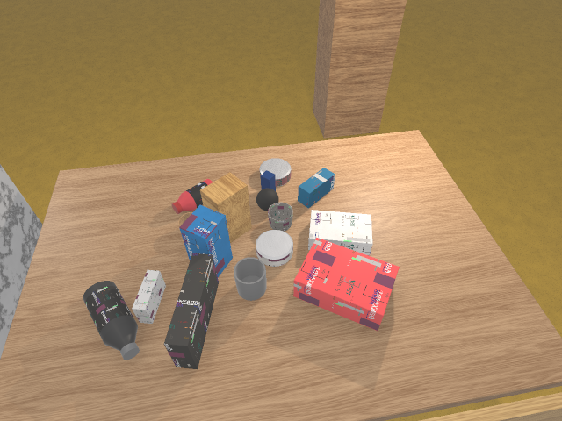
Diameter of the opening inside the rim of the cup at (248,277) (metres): 0.06
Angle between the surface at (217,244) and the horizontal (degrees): 90
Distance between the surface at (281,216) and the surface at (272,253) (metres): 0.14
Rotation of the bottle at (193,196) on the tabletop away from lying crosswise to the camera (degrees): 43
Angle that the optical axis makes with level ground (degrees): 47
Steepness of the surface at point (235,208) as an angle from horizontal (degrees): 90
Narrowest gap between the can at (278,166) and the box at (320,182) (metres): 0.07
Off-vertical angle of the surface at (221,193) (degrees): 90
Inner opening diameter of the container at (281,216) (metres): 0.06
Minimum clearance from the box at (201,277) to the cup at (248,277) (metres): 0.04
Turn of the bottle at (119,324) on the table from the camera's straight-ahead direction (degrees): 37
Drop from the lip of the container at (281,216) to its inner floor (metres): 0.04
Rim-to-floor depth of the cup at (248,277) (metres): 0.06
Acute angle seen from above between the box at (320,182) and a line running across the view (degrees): 46
